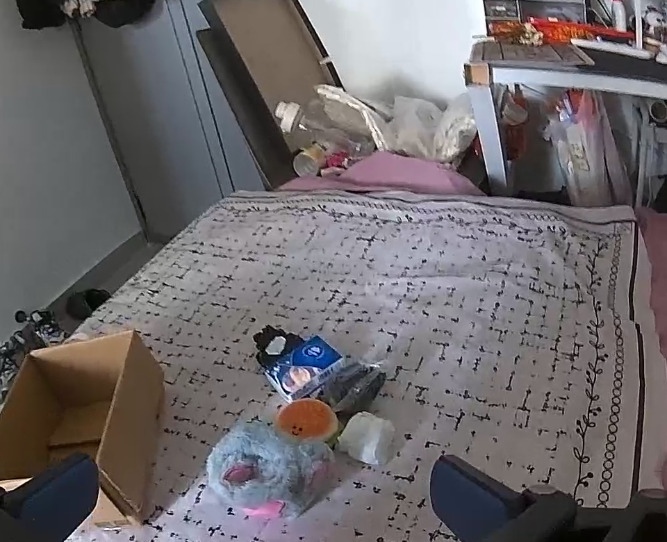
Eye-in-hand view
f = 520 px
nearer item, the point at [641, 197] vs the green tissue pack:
No green tissue pack visible.
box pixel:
[81, 417]
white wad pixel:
[367, 436]
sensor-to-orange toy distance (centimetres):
46
